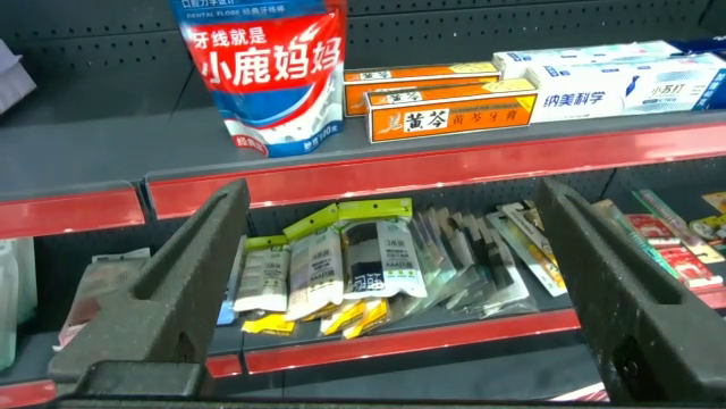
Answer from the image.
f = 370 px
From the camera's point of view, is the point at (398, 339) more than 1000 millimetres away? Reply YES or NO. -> NO
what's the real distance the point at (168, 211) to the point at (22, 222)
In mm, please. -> 143
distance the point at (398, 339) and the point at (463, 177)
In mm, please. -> 401
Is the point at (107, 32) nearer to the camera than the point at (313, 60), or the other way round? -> point at (313, 60)
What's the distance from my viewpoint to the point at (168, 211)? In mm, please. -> 380
